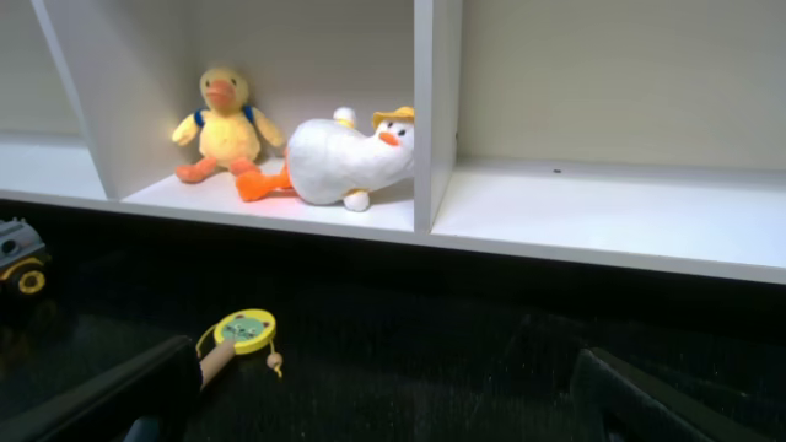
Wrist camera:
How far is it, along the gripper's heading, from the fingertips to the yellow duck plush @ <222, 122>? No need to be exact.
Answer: 364 mm
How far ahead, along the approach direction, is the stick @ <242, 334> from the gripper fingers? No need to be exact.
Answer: 172 mm
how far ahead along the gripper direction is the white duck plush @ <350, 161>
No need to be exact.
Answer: 250 mm
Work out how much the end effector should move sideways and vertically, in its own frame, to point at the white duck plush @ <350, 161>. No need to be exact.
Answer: left by 39 mm; down by 40 mm
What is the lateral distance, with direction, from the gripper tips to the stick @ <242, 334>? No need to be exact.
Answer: left by 125 mm
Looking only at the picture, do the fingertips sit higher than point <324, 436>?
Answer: yes
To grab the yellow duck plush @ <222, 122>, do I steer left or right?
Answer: left
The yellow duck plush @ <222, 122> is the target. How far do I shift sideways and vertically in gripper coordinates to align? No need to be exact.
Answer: left by 192 mm; down by 35 mm
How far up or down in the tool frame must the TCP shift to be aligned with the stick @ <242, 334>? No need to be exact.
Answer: down by 162 mm
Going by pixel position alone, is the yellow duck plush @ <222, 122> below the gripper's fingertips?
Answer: no
